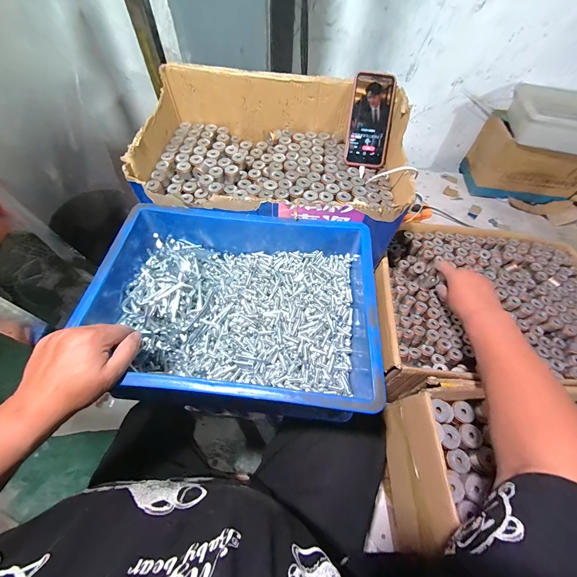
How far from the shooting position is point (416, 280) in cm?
57.9

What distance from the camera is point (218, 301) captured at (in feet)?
1.509

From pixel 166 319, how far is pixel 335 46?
1019 mm

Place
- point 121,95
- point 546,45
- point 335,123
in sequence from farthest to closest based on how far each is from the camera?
point 121,95 > point 546,45 > point 335,123

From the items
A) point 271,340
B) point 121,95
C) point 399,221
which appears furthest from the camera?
point 121,95

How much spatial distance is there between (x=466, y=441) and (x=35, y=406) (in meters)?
0.576

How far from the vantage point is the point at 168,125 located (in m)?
0.553

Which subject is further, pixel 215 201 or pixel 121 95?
pixel 121 95

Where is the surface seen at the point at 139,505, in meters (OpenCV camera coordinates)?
(-0.135, 0.196, 0.242)

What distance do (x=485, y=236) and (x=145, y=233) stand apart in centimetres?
72.1

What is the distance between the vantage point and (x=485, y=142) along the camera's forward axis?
992 millimetres

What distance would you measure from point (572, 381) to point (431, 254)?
31.3 centimetres

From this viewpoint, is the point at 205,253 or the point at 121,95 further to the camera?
the point at 121,95

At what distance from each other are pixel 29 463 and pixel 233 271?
55.00 inches

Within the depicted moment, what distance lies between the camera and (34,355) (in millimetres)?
291

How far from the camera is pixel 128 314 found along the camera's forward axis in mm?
423

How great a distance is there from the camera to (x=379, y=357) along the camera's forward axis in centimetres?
33.3

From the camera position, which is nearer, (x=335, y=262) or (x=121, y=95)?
(x=335, y=262)

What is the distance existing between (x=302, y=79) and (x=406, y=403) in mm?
623

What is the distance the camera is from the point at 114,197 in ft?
1.607

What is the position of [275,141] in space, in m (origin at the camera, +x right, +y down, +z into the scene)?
(-0.028, -0.321, 0.583)

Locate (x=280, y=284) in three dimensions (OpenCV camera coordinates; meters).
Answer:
(-0.015, -0.007, 0.484)

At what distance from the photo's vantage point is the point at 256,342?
43.1cm
